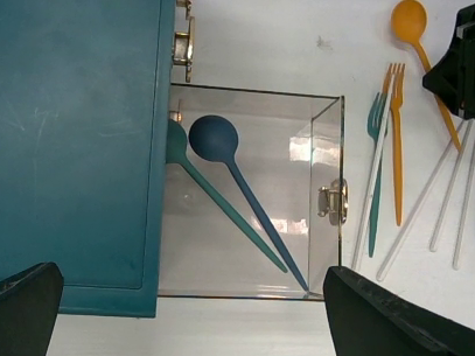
Which way, right or left in the camera view, would the teal chest located at (4,109) need to slide to close the horizontal gap with the teal spoon located at (214,197)?
Answer: Right
If the camera were centred on the blue spoon located at (219,139) and should pan to centre the teal chest located at (4,109), which pan direction would be an error, left or right?
Answer: Right
Using clock directions with 12 straight ahead, is the open drawer located at (336,139) nearer 3 o'clock or 9 o'clock for someone in front of the camera facing it?
Answer: 9 o'clock
Of two statements, 'the open drawer located at (336,139) is left of the centre' and 'the open drawer located at (336,139) is right of the centre', which is true, the second or the first?
Answer: The second
In a nearest-first ordering of the blue spoon located at (219,139) and the teal chest located at (4,109) by distance from the camera, would placing the teal chest located at (4,109) second be correct or wrong?
Answer: Wrong
